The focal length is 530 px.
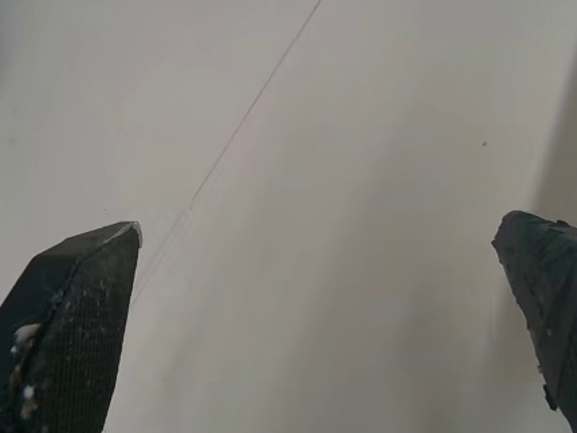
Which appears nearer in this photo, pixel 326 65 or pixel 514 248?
pixel 514 248

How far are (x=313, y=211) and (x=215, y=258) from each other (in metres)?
0.046

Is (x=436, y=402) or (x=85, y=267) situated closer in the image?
(x=85, y=267)

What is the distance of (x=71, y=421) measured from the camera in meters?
0.070

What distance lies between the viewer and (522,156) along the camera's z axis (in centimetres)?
20.1

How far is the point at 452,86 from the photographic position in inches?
8.76

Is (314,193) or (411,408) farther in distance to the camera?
(314,193)

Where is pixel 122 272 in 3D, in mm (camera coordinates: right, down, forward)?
(-29, 10, 92)

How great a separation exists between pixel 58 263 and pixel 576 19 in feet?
0.740

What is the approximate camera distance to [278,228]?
223 mm

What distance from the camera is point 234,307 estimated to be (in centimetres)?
21.5

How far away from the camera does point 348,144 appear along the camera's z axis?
229 mm

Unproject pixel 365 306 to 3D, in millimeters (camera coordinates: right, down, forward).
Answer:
(28, 33, 198)

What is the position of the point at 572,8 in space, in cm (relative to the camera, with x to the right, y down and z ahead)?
(11.9, -8.7, 21.9)

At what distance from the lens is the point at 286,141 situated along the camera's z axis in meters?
0.240

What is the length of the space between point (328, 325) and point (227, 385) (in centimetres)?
4.4

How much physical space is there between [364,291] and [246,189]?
0.234 feet

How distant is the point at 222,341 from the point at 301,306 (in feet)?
0.113

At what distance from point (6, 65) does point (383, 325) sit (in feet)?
0.950

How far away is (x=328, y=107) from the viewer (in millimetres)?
240

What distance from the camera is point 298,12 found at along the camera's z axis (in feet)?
0.884

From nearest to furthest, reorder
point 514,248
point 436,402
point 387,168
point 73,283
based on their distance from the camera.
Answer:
point 73,283
point 514,248
point 436,402
point 387,168

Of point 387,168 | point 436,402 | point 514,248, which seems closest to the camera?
point 514,248
